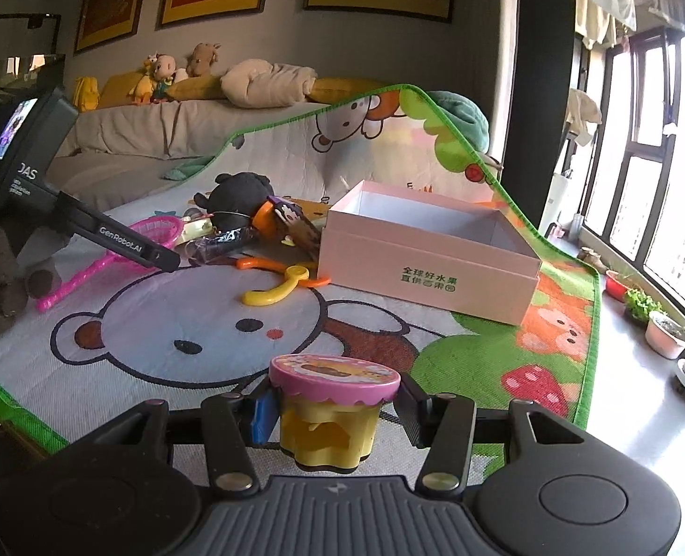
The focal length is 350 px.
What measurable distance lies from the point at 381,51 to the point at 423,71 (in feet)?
0.697

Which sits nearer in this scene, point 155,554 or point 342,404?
point 155,554

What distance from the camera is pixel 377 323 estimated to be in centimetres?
27.9

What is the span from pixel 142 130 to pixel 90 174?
1.951 feet

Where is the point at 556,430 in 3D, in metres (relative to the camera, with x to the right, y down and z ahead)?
(0.054, 0.037, 0.070)

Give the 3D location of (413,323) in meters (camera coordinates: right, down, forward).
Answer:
(0.059, 0.038, 0.287)

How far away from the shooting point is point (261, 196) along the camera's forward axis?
388mm

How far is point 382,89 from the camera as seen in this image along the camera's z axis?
0.732m

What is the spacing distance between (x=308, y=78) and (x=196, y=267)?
122.5 cm

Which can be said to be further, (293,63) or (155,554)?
(293,63)

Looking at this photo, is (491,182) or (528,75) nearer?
(491,182)

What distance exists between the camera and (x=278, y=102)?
4.226 feet

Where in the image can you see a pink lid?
[334,385]

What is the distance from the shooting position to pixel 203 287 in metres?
0.293

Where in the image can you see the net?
(156, 230)

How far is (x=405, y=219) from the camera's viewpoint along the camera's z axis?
1.574ft

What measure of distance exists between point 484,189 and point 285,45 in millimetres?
1318

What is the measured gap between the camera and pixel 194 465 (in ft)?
0.445

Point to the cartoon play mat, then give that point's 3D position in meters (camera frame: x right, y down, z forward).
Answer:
(191, 336), at (-0.107, 0.040, 0.230)

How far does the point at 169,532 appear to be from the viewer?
37 mm
